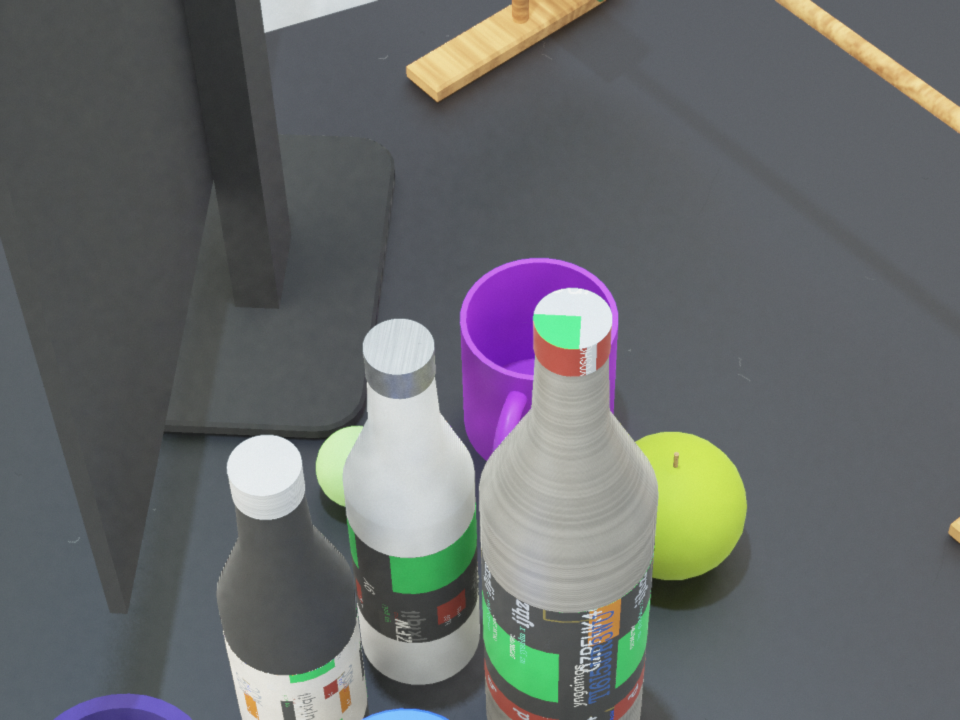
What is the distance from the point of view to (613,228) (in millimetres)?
1248

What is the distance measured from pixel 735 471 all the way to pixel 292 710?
0.261m

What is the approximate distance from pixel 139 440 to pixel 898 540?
1.312 ft

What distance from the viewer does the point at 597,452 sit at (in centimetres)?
86.1

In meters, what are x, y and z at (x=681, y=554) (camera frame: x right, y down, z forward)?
(0.099, 0.096, 1.054)

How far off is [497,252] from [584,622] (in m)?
0.365

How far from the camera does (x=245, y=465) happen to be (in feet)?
2.832

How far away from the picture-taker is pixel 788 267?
4.025 ft

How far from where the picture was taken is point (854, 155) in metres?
1.280

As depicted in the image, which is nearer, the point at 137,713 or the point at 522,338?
the point at 137,713

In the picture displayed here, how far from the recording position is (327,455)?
110.5 cm

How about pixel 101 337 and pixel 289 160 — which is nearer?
pixel 101 337

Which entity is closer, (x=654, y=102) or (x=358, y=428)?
(x=358, y=428)

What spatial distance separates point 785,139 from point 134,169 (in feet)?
1.597

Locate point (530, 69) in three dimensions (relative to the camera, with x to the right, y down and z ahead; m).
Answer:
(0.031, -0.180, 1.331)

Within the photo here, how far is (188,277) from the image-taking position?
3.518 feet

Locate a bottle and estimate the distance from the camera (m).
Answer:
(411,516), 0.951 m

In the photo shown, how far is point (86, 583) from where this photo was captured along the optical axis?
110.3 centimetres
